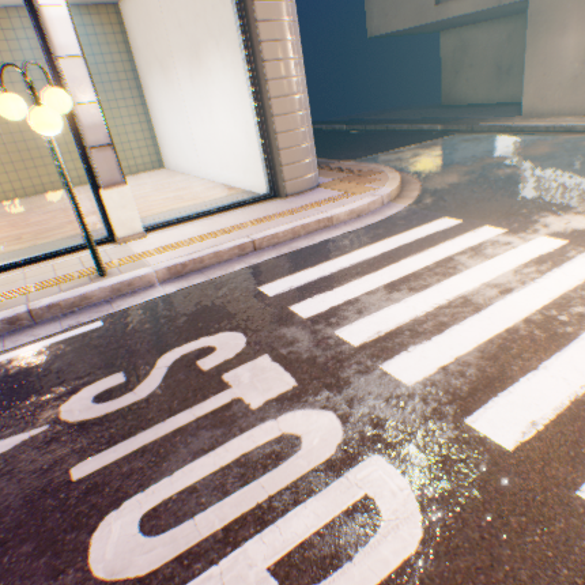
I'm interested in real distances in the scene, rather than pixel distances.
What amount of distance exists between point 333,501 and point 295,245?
4316 mm

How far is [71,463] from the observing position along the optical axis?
9.93 feet

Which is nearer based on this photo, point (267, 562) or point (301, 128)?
point (267, 562)

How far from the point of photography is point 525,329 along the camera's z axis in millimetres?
3460

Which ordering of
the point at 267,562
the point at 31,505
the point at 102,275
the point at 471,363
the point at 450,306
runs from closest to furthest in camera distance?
the point at 267,562 < the point at 31,505 < the point at 471,363 < the point at 450,306 < the point at 102,275

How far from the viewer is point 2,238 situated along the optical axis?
8.65m

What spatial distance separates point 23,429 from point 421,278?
3821 millimetres

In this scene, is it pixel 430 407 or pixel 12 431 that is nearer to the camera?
pixel 430 407

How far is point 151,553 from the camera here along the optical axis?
2300 mm

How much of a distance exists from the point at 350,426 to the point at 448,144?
37.7 feet

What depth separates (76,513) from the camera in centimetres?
263

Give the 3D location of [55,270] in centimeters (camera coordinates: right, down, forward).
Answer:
(-322, -31, 630)

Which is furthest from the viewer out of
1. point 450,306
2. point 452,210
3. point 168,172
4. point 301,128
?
point 168,172

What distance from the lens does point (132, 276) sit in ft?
18.2

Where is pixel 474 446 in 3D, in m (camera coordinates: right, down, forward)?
(1.09, 0.92, 2.49)

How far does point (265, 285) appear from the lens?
5194 mm

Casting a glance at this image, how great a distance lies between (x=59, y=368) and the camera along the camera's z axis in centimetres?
423

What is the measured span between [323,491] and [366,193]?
236 inches

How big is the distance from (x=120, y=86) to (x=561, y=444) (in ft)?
46.1

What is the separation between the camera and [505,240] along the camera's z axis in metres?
5.25

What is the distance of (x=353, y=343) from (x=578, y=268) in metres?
2.58

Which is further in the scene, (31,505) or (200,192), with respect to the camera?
(200,192)

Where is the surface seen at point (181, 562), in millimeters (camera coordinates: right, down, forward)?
(-542, 1348, 2218)
